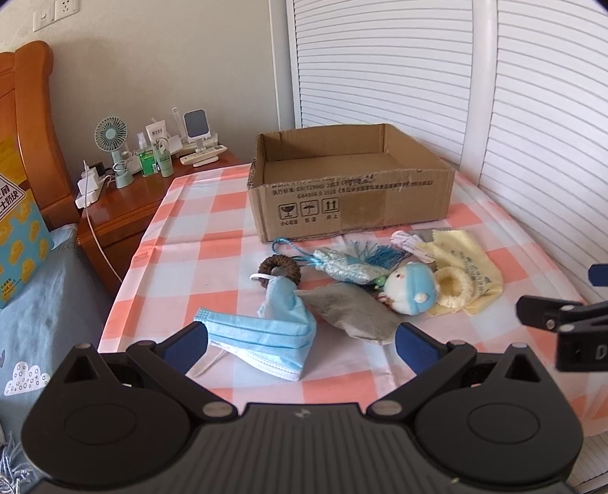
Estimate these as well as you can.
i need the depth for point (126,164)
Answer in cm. about 71.4 cm
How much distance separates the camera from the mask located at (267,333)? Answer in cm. about 19.4 cm
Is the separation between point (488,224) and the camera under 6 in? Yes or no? no
